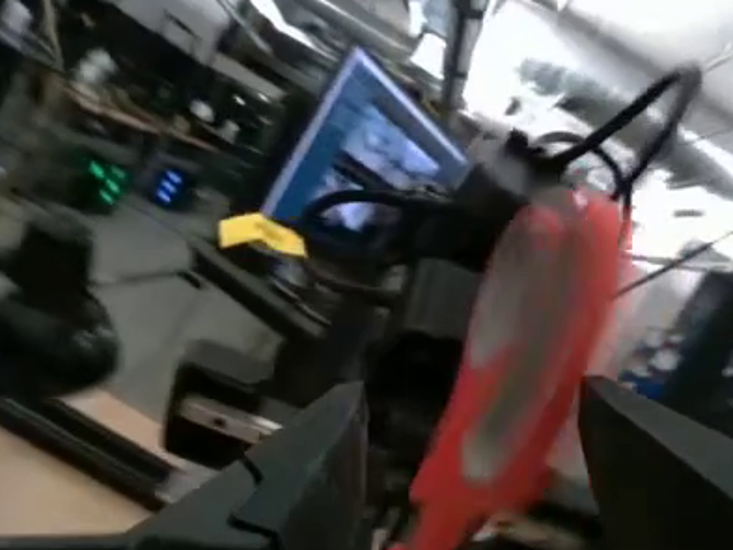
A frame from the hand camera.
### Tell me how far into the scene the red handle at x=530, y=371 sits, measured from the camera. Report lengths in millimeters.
Looks like 133 mm.

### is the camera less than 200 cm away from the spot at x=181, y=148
no

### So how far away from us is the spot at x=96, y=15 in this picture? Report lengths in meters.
About 4.569 m from the camera.

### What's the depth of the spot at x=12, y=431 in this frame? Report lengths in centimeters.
I'd estimate 69.1 cm.

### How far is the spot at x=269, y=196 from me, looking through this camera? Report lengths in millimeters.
Approximately 1292 mm.

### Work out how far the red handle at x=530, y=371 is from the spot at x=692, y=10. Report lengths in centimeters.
About 418.5 cm.

